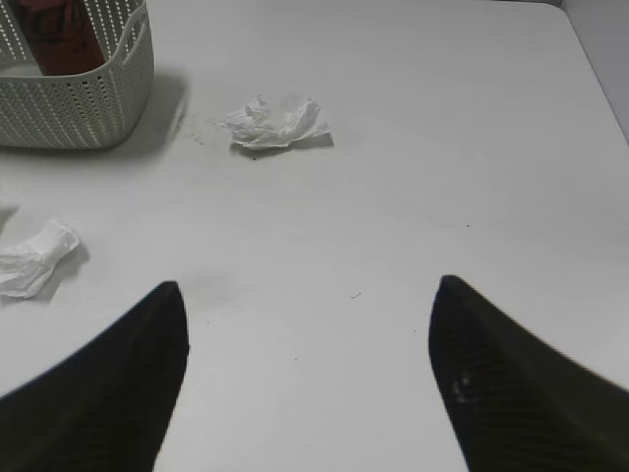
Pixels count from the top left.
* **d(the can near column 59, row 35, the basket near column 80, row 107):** 6.1 cm
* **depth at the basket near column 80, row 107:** 39.1 cm
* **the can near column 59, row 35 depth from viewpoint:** 39.3 cm
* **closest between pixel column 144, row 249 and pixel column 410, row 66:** pixel column 144, row 249
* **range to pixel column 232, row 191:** 42.7 cm
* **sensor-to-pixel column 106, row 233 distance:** 39.8 cm
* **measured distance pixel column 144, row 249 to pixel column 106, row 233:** 3.8 cm
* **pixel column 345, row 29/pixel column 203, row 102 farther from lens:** pixel column 345, row 29
